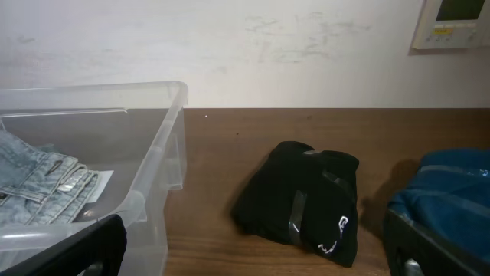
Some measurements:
Question: How far from the tips of my gripper is the black garment located at (x=317, y=173)? Don't use digits.
Answer: twenty-three centimetres

Question: The blue garment located at (x=442, y=200) — how far ahead of the fingertips along the approach axis? Don't use digits.
Answer: fourteen centimetres

Question: What lateral offset separates the blue garment located at (x=442, y=200) from the gripper's fingertips? Don't use digits.
Answer: twenty-one centimetres right

